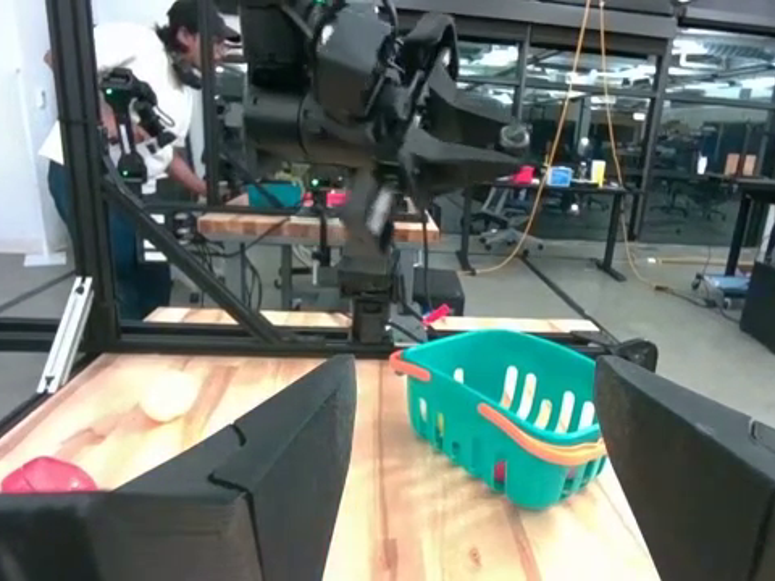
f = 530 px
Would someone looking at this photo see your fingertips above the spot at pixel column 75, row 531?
yes

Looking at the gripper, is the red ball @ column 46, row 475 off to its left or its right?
left

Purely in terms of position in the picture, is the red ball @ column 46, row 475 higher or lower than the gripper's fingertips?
lower

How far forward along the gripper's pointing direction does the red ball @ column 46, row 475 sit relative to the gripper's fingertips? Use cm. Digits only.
21.8

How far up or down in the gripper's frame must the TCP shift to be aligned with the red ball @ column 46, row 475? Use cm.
down by 21.2

